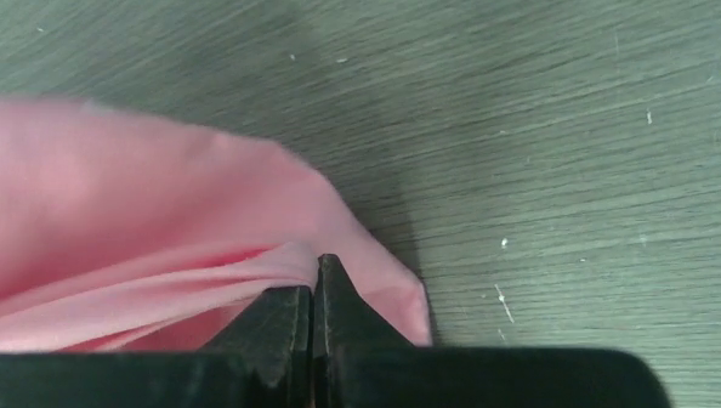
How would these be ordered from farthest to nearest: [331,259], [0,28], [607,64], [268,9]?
[0,28] → [268,9] → [607,64] → [331,259]

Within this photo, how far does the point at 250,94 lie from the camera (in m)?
0.217

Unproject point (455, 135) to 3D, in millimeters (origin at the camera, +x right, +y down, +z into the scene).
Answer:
(33, -24, 189)

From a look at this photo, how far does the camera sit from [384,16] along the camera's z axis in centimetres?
18.4

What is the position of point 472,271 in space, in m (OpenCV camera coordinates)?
(0.043, 0.026, 0.204)

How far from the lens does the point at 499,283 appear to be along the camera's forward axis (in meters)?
0.202

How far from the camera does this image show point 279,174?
0.705 ft

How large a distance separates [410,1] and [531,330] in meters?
0.128

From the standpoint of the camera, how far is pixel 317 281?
118 millimetres

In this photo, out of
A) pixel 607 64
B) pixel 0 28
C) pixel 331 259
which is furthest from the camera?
pixel 0 28

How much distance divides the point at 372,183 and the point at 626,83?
0.093 meters

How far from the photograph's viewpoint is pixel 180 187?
0.676 ft

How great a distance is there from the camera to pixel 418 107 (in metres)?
0.190

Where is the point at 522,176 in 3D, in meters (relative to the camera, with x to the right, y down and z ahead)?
(0.055, -0.009, 0.184)

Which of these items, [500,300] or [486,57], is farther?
[500,300]

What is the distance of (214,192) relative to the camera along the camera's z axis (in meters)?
0.208

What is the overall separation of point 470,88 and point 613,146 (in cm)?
4.8

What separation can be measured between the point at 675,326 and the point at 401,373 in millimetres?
181

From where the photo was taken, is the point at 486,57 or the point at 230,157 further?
the point at 230,157

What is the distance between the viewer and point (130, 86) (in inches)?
9.60

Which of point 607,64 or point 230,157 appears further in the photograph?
point 230,157

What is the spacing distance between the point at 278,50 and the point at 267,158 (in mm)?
43

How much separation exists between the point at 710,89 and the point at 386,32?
9.9 cm
